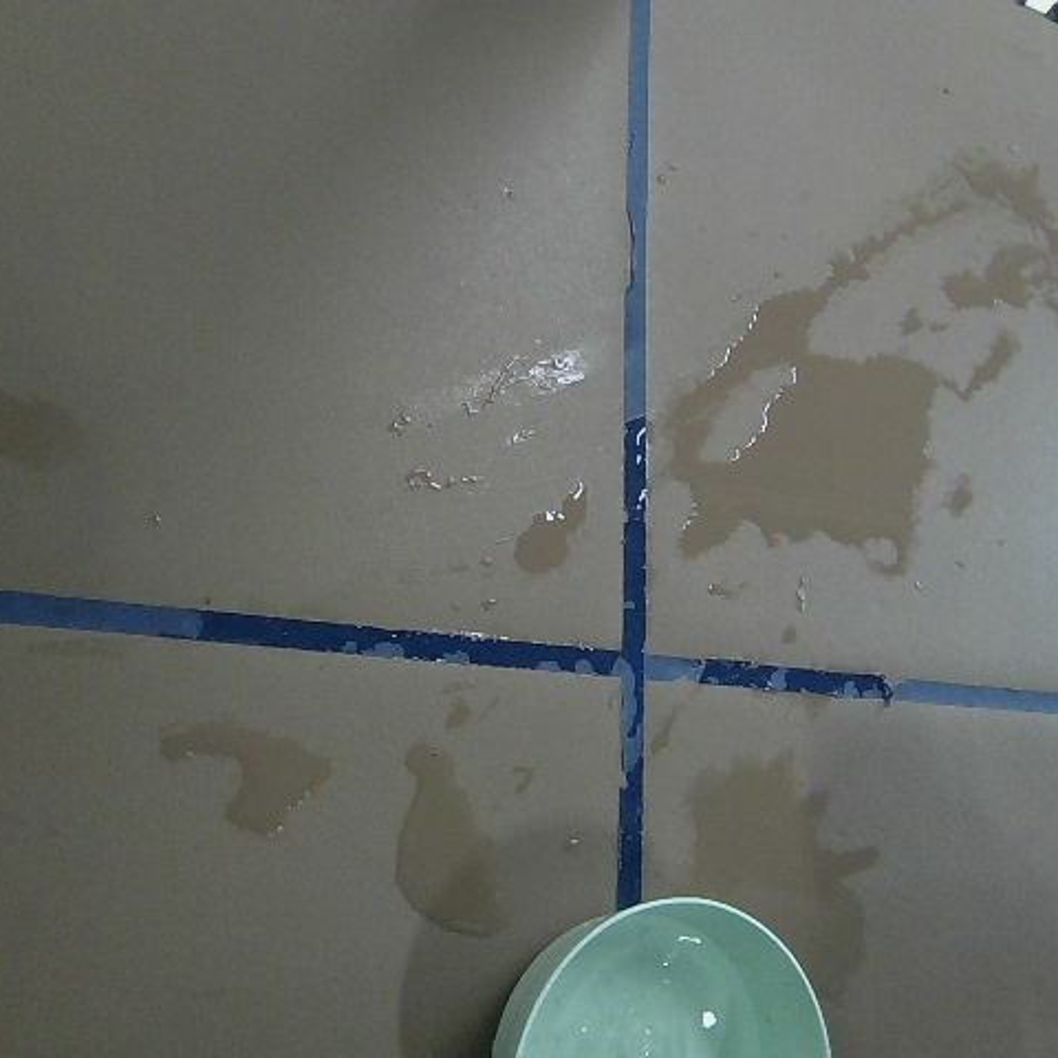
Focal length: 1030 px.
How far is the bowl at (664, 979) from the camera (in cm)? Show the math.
Real size ≈ 9.9 cm
Edges: (523, 977), (805, 977)
Size in pixels = 805 − 523 = 282 px
Depth = focal length × real size ÷ size in pixels = 1030 × 9.9 ÷ 282 = 36.2 cm
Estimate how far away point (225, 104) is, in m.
0.376
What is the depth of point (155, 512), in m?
0.339
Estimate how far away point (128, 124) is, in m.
0.360
